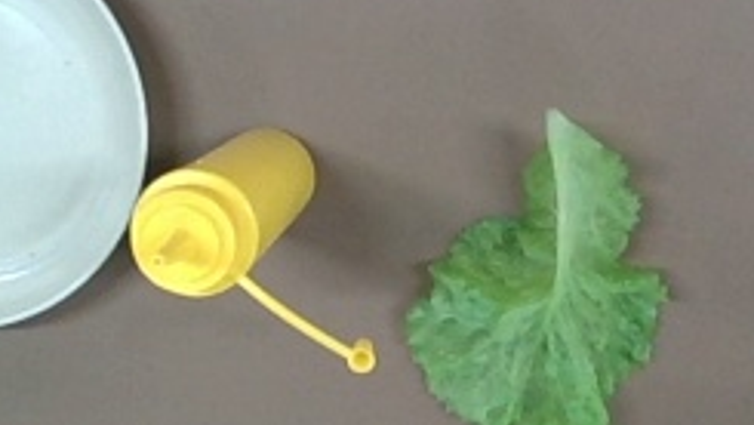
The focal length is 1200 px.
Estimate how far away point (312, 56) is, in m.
0.566
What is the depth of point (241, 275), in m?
0.441
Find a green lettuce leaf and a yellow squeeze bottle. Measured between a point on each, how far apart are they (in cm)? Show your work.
Green lettuce leaf: pixel (533, 321), depth ≈ 56.2 cm
Yellow squeeze bottle: pixel (220, 210), depth ≈ 42.6 cm
Offset in the image plane ≈ 13.1 cm
Depth offset = 56.2 - 42.6 = 13.6 cm
Total distance = sqrt(offset in the image plane^2 + depth offset^2) = sqrt(13.1^2 + 13.6^2) = 18.9 cm
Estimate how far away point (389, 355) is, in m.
0.588
